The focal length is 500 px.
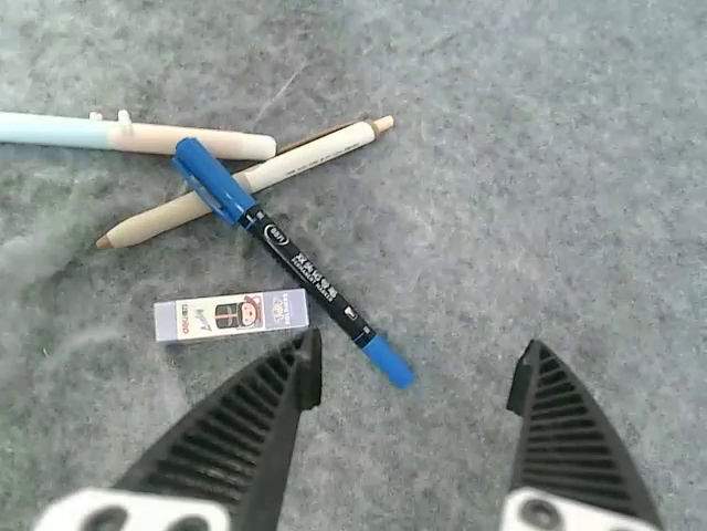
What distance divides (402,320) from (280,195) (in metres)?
0.081

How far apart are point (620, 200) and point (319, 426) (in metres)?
0.184

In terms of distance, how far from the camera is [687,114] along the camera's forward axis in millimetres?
273

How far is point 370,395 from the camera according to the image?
211 millimetres

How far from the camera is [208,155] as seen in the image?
0.689 ft

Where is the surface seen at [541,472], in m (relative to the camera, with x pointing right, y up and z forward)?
(0.031, -0.035, 0.086)

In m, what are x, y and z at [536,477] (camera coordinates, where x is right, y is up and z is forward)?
(0.029, -0.036, 0.085)

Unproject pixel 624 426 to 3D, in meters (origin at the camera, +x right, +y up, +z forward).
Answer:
(0.115, -0.070, 0.220)

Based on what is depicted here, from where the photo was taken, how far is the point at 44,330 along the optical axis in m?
0.204

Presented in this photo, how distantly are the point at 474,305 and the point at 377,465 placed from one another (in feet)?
0.266

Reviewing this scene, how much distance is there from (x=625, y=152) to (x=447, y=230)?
108 mm

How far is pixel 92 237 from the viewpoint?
21.7cm

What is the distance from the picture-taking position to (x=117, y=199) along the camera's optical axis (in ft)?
0.730

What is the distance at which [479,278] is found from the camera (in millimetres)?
232

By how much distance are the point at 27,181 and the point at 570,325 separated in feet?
0.828

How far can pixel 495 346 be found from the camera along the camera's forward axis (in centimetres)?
22.4

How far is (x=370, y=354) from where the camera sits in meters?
0.209

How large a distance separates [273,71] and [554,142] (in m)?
0.148
